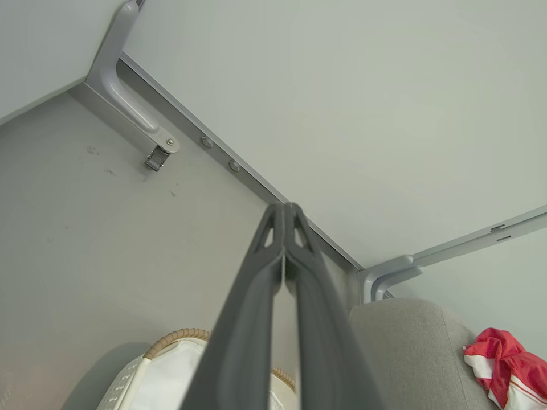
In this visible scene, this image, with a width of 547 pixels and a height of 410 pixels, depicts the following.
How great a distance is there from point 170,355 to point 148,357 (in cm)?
5.6

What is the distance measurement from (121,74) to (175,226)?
396mm

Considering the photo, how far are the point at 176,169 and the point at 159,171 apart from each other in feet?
0.154

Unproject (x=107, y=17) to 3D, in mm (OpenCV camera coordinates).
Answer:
(-252, -285, 400)

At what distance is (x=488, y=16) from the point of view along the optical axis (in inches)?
16.78

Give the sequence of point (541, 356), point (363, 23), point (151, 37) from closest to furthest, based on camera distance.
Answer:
1. point (363, 23)
2. point (151, 37)
3. point (541, 356)

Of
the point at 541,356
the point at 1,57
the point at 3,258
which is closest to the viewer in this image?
the point at 1,57

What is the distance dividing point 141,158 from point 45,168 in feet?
0.586

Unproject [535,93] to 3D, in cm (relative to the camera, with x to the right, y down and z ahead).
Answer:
(49.6, -21.2, 49.0)

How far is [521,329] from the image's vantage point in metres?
1.022

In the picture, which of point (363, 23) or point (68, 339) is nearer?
point (68, 339)

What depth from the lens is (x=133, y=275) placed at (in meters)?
0.492

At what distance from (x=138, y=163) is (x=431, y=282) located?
3.149 ft

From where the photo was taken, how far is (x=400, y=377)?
1.711 ft

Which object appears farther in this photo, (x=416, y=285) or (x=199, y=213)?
(x=416, y=285)

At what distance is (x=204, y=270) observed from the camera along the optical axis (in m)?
0.600

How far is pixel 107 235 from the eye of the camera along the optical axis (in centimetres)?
48.8

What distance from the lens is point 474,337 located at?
0.576 m

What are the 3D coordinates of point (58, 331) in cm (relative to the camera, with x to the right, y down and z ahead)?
(-30.5, 18.0, 38.5)

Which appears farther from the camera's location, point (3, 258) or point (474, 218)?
point (474, 218)

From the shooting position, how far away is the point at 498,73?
18.94 inches

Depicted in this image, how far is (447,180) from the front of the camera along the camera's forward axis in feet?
2.162

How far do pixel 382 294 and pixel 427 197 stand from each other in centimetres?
41.3
